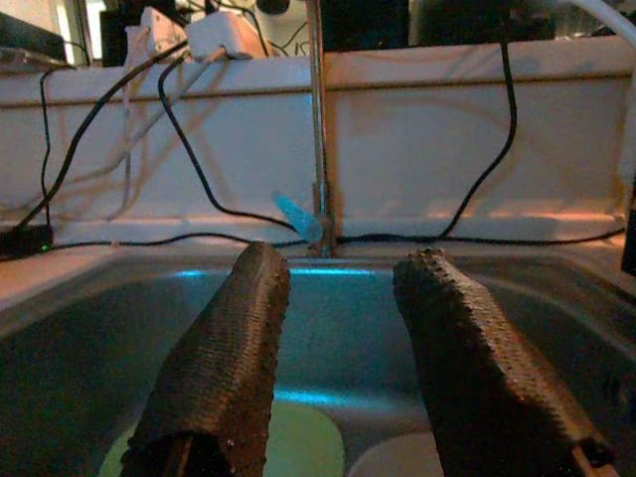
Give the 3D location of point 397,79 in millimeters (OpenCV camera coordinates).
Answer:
(90, -177, 455)

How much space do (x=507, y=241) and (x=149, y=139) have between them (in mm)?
489

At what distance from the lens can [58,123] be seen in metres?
0.532

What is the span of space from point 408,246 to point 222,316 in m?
0.453

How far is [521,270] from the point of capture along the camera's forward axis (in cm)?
42.0

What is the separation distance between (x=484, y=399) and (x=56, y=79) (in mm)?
619

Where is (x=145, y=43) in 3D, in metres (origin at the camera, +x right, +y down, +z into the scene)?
(-0.222, -0.242, 0.503)

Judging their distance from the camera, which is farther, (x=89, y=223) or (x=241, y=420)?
(x=89, y=223)

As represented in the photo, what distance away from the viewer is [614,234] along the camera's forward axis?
1.583 feet

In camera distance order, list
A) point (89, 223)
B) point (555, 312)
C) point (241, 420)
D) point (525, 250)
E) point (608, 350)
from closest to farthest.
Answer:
point (241, 420) → point (608, 350) → point (555, 312) → point (525, 250) → point (89, 223)

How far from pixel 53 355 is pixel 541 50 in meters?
0.578

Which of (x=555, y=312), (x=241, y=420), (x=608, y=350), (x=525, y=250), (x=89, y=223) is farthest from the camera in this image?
(x=89, y=223)

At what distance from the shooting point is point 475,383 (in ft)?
0.210

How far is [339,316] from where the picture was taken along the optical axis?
18.19 inches

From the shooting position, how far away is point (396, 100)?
1.563 ft

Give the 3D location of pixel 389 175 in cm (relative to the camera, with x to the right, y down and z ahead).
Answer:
(8.9, -7.4, 51.1)

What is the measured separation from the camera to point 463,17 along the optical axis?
18.32 inches

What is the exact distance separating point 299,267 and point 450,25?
344 mm

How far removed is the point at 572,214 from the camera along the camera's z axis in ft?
1.610

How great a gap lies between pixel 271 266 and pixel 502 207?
47.7cm

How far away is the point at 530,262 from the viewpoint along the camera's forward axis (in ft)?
1.431

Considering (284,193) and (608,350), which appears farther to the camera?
(284,193)
